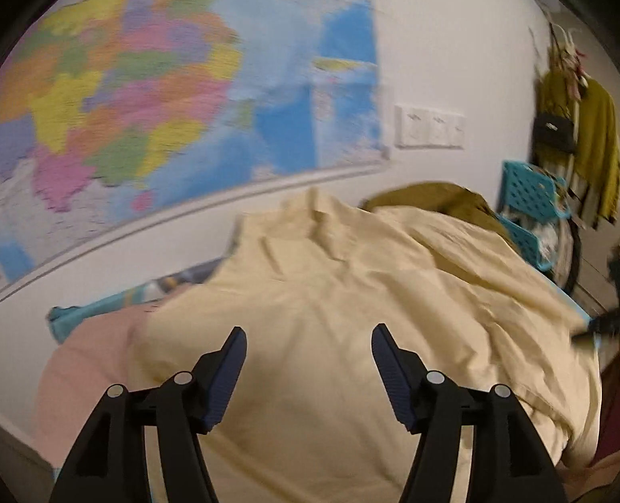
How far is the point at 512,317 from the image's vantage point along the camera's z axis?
0.226 metres

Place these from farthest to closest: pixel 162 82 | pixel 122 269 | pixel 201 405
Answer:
pixel 122 269 > pixel 162 82 > pixel 201 405

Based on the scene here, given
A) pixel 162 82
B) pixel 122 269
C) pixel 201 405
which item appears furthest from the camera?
pixel 122 269

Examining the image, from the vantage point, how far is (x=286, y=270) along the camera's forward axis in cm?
37.6

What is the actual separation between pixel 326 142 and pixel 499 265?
351 mm

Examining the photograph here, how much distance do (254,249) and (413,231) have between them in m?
0.254

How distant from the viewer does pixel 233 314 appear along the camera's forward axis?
0.313 meters

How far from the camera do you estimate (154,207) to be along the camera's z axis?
0.316m

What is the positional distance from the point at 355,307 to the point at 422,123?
0.407m

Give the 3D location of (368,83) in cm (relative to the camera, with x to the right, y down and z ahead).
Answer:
(10.3, -30.0, 35.5)

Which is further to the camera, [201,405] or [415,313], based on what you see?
[415,313]

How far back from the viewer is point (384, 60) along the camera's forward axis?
1.115ft

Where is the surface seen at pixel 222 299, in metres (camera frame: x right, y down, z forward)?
(-0.121, 0.066, 0.322)

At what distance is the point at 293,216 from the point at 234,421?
1.077 ft

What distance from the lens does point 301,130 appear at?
0.360 metres

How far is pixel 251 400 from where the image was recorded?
9.25 inches

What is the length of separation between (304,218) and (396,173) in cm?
22.3

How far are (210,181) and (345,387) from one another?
1.089 ft

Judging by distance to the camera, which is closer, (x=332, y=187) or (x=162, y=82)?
(x=162, y=82)

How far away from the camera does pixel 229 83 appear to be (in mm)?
278

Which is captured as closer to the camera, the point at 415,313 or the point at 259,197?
the point at 415,313

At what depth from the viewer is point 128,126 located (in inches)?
9.52

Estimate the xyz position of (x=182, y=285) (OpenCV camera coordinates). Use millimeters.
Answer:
(-203, 52, 354)
